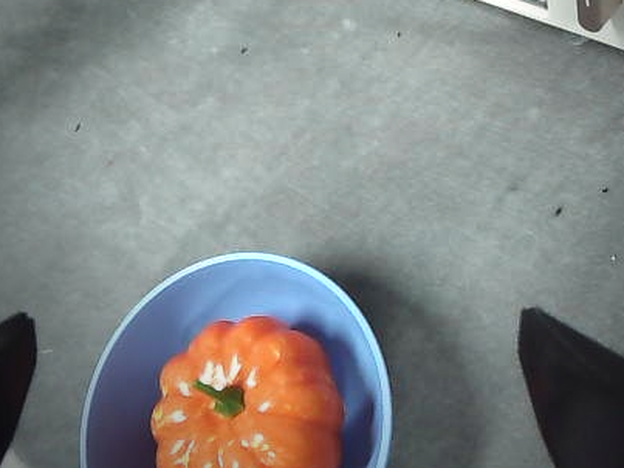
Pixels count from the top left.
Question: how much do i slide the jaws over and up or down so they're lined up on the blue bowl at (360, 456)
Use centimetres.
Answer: Move the gripper 3.5 cm right and 15.0 cm down.

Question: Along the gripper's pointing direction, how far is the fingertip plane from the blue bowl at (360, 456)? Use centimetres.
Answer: Around 12.8 cm forward.

